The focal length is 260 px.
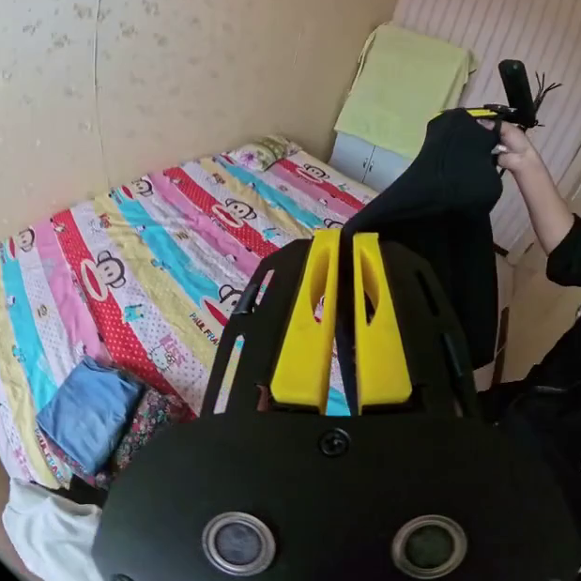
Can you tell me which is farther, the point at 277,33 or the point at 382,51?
the point at 382,51

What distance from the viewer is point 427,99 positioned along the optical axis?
1.610 meters

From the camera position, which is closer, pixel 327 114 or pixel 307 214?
pixel 307 214

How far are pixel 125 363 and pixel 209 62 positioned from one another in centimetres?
145.0

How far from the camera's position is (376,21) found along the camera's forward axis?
1.467m

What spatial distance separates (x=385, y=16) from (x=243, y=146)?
1.979 metres

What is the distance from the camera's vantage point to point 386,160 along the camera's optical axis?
2123 millimetres

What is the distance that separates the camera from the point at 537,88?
3.651ft

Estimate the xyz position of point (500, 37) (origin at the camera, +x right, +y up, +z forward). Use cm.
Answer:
(175.0, 216.5, 103.8)

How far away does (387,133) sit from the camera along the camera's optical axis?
1964 mm

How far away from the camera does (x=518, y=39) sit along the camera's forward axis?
947 millimetres

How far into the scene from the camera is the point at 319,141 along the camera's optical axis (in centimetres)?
221.7

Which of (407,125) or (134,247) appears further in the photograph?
(407,125)

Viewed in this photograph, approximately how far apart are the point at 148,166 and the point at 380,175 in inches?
78.22

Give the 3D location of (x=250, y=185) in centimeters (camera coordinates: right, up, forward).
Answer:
(-24.6, 58.2, 141.9)

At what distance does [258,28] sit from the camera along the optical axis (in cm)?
104.1

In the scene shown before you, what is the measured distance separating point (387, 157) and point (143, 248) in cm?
213.0

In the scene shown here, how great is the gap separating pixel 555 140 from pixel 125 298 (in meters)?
3.203

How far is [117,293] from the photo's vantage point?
0.894m

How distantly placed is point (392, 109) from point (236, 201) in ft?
5.553

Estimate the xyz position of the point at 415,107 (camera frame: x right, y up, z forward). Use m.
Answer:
(1.031, 1.558, 1.707)
